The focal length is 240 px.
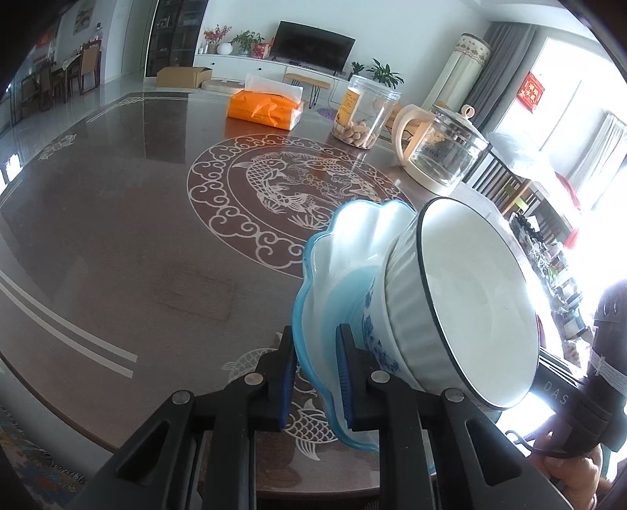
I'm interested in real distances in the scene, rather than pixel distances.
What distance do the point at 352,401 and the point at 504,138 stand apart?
2.26m

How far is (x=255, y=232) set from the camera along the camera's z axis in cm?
24.6

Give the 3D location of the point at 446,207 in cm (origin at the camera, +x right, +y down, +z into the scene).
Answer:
(7.8, -3.8, 12.8)

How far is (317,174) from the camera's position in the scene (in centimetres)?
35.3

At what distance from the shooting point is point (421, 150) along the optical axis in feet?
1.49

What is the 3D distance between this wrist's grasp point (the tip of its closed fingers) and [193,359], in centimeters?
10.0

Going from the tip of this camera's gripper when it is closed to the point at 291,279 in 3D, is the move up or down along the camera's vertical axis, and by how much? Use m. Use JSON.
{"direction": "up", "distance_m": 0.026}

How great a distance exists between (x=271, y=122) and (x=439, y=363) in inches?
19.12

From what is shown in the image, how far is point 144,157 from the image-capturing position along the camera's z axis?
0.866 feet

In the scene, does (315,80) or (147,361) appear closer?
(147,361)

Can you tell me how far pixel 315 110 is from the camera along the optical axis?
2.07 metres

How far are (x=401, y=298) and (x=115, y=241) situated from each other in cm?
25.8

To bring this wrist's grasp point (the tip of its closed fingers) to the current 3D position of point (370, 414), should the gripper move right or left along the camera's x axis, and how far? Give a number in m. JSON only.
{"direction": "right", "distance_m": 0.017}

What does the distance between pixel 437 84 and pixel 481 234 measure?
2.90 meters

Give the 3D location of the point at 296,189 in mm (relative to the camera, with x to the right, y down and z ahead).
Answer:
(-28, -108, 311)

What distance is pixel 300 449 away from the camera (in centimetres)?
14.0

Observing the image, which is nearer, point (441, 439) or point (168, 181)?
point (441, 439)

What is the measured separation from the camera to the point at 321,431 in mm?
153

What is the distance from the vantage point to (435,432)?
0.06 meters

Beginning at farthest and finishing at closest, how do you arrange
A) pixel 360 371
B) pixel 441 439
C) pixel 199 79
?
pixel 199 79
pixel 360 371
pixel 441 439

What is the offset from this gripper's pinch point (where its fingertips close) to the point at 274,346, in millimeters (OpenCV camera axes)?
(-33, 26, 53)

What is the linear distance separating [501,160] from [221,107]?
226.4 centimetres

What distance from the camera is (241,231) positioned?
0.24 metres

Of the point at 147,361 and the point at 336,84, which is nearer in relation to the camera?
the point at 147,361

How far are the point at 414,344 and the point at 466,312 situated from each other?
0.07m

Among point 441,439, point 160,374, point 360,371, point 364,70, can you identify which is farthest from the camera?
point 364,70

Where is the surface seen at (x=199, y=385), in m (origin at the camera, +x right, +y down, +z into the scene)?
(-0.085, 0.083, 0.145)
